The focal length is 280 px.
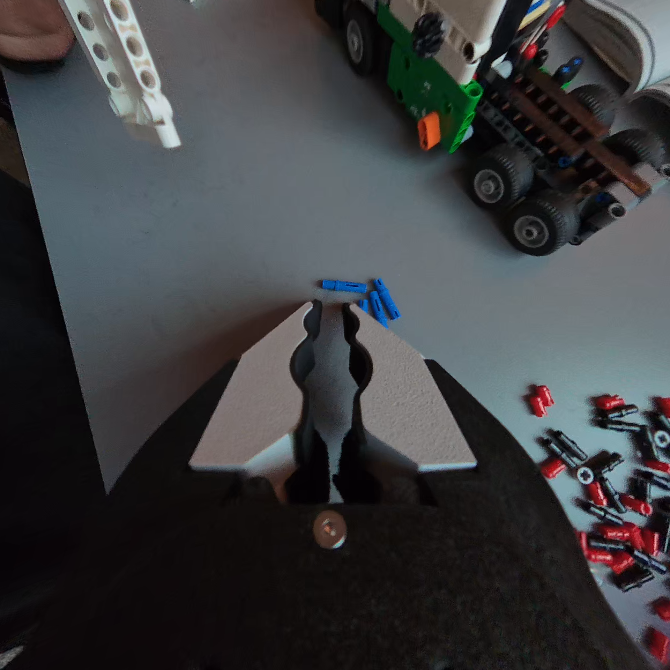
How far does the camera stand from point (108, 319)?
156 mm

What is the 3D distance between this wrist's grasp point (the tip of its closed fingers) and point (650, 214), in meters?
0.19

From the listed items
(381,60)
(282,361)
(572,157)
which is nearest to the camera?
(282,361)

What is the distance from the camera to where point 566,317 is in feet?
0.50

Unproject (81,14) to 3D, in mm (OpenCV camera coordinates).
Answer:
(-93, -117, 103)

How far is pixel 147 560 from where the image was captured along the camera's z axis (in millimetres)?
46

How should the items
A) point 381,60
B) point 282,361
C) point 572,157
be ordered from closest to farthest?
point 282,361 < point 572,157 < point 381,60

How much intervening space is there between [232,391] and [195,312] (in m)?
0.09

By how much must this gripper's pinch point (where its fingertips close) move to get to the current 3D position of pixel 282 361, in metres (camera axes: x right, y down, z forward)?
(-0.017, 0.024, -0.058)

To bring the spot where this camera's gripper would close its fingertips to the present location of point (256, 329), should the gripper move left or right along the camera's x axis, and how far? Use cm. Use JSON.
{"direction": "left", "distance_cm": 4.2}

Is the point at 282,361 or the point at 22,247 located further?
the point at 22,247

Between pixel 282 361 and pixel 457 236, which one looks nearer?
pixel 282 361

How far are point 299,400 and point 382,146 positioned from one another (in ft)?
0.54

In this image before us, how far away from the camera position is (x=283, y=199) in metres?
0.17

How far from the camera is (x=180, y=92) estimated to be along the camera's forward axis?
0.18m

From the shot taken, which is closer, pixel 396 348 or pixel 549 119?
pixel 396 348

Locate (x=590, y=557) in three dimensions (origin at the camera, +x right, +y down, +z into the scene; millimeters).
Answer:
(118, 102, 130)

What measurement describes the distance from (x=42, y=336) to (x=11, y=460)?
2.56 inches

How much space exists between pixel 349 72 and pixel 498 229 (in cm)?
13.6

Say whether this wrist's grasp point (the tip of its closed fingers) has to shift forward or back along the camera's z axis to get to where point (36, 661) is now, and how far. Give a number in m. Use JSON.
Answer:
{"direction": "back", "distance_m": 0.113}

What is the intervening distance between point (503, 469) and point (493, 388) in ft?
0.32

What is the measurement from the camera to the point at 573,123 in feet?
0.45

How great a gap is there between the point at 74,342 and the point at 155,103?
128mm

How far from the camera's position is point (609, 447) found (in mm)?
141

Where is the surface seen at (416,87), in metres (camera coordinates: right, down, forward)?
(0.042, -0.128, 0.145)

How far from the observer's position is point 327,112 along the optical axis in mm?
174

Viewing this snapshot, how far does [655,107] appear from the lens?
0.17m
